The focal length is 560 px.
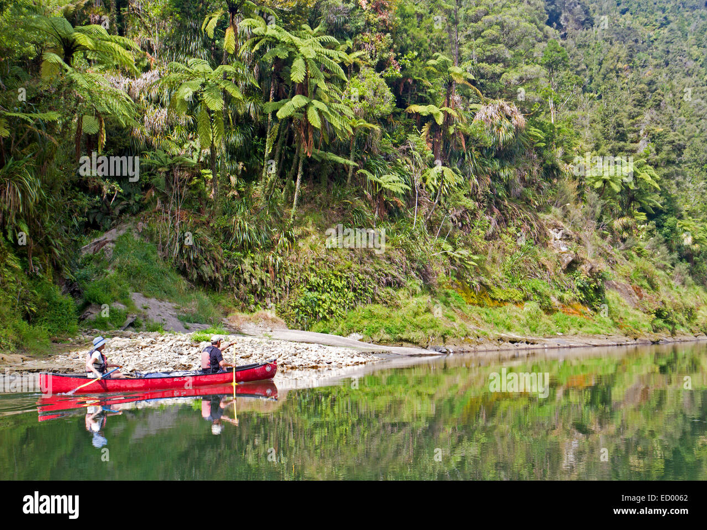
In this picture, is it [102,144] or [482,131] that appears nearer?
[102,144]

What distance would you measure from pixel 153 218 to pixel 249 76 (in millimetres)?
7117

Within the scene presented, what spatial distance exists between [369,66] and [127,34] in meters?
11.7

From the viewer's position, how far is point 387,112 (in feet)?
92.4

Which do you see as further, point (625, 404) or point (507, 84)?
point (507, 84)

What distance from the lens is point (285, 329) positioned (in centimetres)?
2146

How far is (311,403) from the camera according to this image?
1165 cm

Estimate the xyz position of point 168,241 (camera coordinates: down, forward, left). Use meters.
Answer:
(-0.87, 21.21, 6.98)

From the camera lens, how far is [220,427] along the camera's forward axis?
31.4 ft

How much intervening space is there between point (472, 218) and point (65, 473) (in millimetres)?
29598

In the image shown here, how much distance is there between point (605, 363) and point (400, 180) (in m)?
13.5

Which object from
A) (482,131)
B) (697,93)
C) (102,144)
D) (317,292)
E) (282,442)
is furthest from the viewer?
(697,93)

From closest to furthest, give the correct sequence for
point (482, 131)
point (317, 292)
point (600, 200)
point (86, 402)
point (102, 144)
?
point (86, 402) < point (102, 144) < point (317, 292) < point (482, 131) < point (600, 200)

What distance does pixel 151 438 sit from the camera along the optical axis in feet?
28.5

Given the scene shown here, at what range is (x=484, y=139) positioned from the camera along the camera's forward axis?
34504 millimetres

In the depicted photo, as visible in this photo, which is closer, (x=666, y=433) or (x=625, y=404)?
(x=666, y=433)

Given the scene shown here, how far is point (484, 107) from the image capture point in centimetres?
3472

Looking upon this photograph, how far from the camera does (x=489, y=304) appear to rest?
29.4 metres

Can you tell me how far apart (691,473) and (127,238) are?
1899cm

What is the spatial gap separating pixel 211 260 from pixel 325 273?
484 cm

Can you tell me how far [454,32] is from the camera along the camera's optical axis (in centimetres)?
3938

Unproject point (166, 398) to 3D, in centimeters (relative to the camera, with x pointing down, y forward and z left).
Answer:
(300, 1263, 421)

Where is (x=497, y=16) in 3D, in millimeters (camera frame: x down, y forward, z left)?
(-17824, 40153, -10291)
